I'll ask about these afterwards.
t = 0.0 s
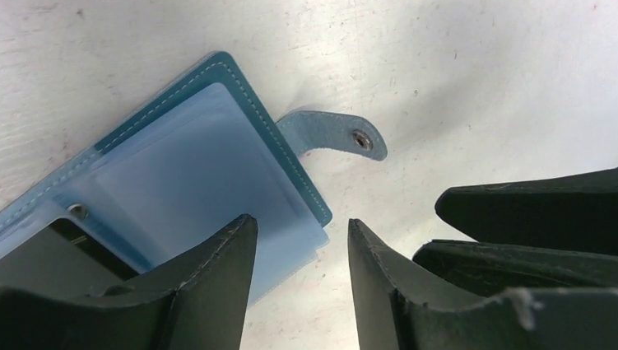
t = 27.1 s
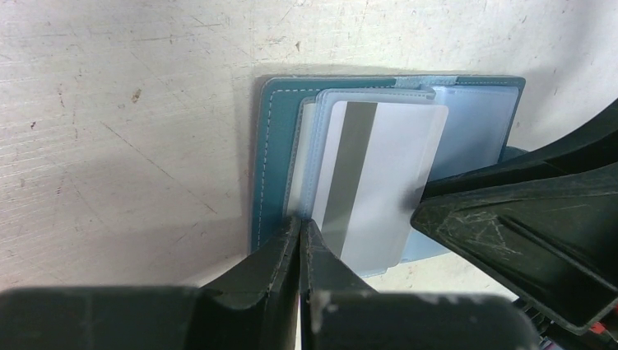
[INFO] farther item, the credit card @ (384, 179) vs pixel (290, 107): credit card @ (384, 179)
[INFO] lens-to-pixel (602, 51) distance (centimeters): 23.9
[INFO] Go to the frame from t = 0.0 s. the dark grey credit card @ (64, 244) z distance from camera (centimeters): 12.1
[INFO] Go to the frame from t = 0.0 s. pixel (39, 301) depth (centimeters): 3.8
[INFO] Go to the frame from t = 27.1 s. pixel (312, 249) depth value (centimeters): 10.2
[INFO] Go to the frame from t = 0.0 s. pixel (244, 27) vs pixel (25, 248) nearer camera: pixel (25, 248)
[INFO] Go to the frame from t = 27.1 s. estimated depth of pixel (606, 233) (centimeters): 13.9
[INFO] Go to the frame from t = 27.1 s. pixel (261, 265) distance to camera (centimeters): 9.0
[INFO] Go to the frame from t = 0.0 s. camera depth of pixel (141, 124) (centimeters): 12.8
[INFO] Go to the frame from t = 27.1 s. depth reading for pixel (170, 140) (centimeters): 11.4
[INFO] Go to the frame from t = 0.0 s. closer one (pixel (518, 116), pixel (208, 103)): pixel (208, 103)
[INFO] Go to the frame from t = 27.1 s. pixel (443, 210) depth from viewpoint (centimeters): 14.9
